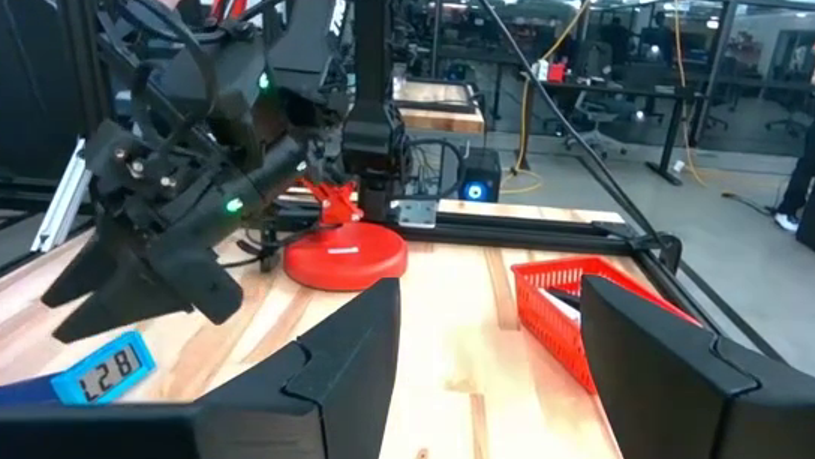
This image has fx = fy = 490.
### Where does the teal digital clock block seen at (95, 381) sit, left or right, with respect to the gripper? Answer in a sentence.
From the hand's current position, the teal digital clock block seen at (95, 381) is to the left.

### whats the distance gripper tips -> the red tray seen at (555, 329)
Answer in a sentence.
The red tray seen at (555, 329) lies roughly 35.9 cm from the fingertips.

### Is the teal digital clock block seen at (95, 381) higher or lower than the gripper's aim point in the wrist camera, and by what distance? Answer in a sentence.
To line the gripper up with the teal digital clock block seen at (95, 381) in its own frame, it must move 17.2 cm down.

